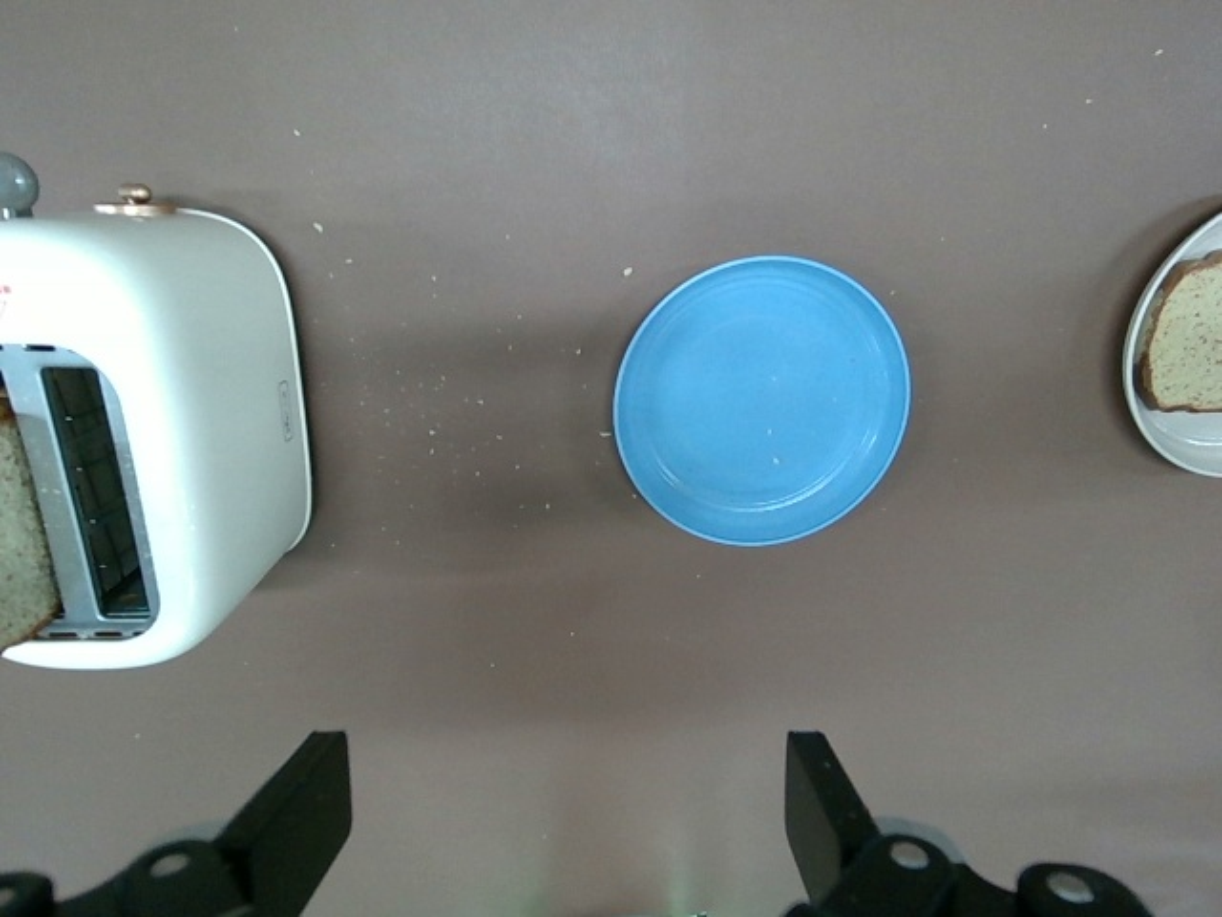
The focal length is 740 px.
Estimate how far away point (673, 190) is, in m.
0.47
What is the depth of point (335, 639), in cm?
56.4
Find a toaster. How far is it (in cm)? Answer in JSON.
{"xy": [193, 423], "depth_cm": 35.2}
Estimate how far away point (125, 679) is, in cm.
56.8
